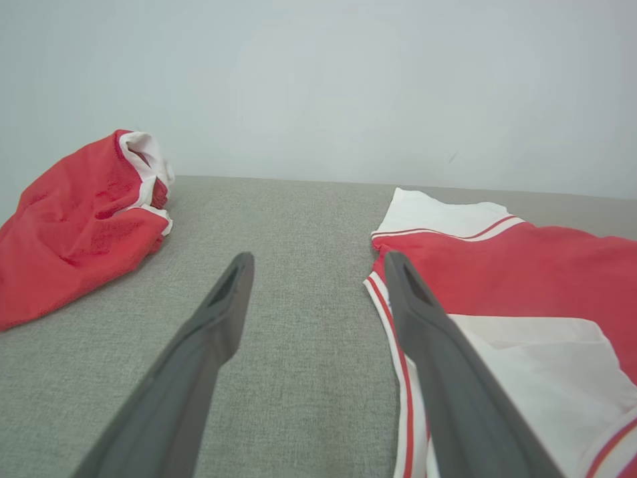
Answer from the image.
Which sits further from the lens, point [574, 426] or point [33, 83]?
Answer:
point [33, 83]
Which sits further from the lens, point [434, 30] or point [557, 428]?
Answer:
point [434, 30]
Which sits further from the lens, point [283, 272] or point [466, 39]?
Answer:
point [466, 39]
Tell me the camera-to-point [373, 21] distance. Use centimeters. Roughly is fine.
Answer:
52 centimetres
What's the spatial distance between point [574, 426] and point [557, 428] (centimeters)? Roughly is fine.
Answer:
1 centimetre
